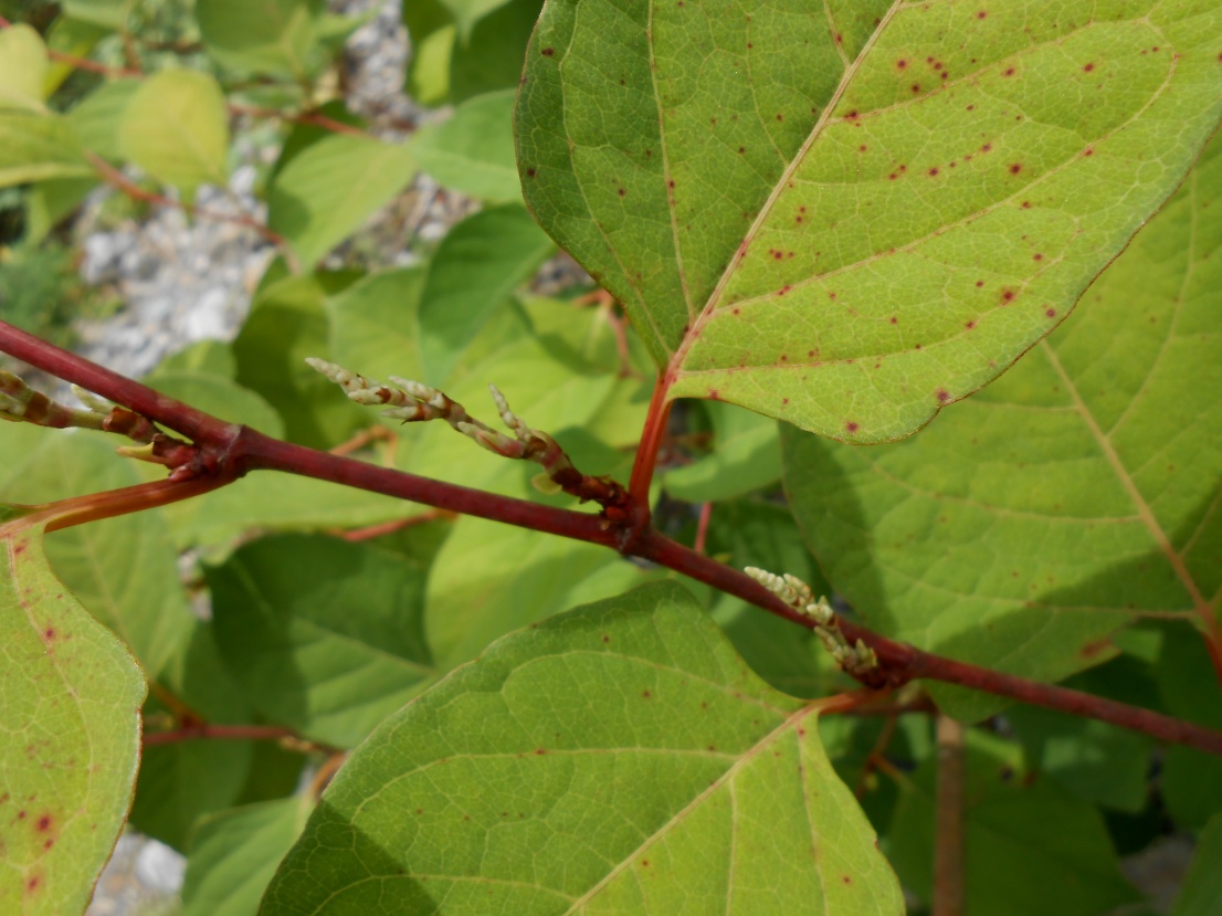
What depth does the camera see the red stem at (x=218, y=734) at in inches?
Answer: approx. 12.7 inches
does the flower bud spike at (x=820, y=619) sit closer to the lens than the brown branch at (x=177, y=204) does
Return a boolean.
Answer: true
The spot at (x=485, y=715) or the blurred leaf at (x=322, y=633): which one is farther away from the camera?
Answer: the blurred leaf at (x=322, y=633)
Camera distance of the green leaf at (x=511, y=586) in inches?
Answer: approx. 10.7 inches
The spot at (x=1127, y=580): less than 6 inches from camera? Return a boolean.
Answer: false
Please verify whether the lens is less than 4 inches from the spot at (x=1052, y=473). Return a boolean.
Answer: false
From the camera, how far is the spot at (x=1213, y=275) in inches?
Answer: approx. 8.6 inches
